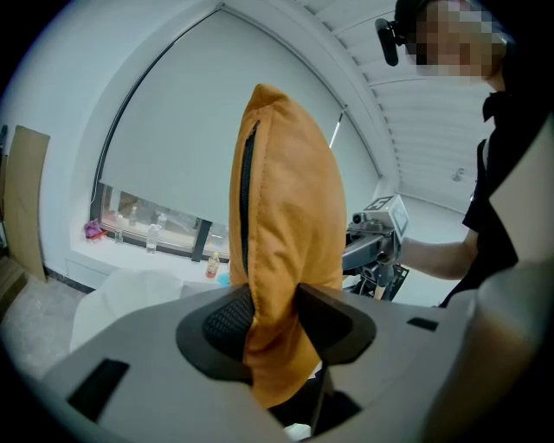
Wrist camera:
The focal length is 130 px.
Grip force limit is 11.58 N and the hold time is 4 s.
<question>Quick one: depth of the orange cushion seen at (286, 243)?</question>
<answer>It's 0.085 m away.</answer>
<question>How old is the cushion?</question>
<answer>Can't tell from the photo.</answer>
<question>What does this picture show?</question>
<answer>A gripper holding an orange zippered cushion in a white room, with a person standing to the right.</answer>
<question>Determine the additional camera distance of the spot at (347, 159) over the spot at (333, 109).</question>
<answer>It's 0.337 m farther away.</answer>
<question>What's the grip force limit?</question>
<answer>11.58 N</answer>
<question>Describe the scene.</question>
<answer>A gripper's dark fingertips hold an orange cushion with a dark zipper in a bright, white-walled room. Behind it is a window with a pale blind mostly lowered and small items along the sill. On the right, a person in dark clothing stands next to a device, with their face pixelated.</answer>
<question>Camera-wise, the spot at (370, 116) or the spot at (281, 255), which is closer?</question>
<answer>the spot at (281, 255)</answer>
<question>How far does the spot at (347, 159) sit from the orange cushion seen at (286, 243)?</question>
<answer>Close to 1.870 m.</answer>
